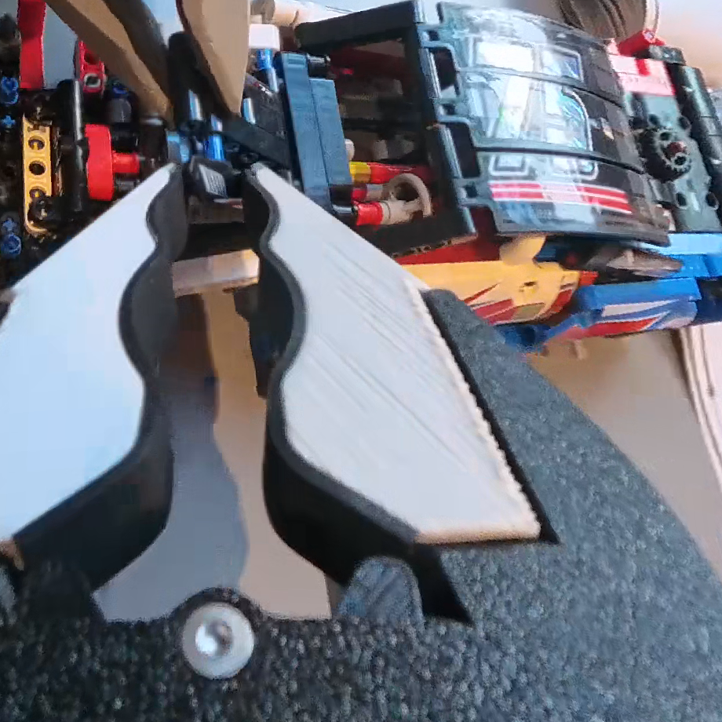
[request] If I'm looking through this camera, how far away is point (27, 267), in centimetres? Round it.
[reply] Around 16 cm
[request] If I'm looking through this camera, how far away is point (395, 421), in centimetres? Round it.
[reply] Around 8 cm
[request] If I'm looking through this camera, how far away is the partly built lego car at (527, 126), in centimetres? Round it.
[reply] Around 19 cm
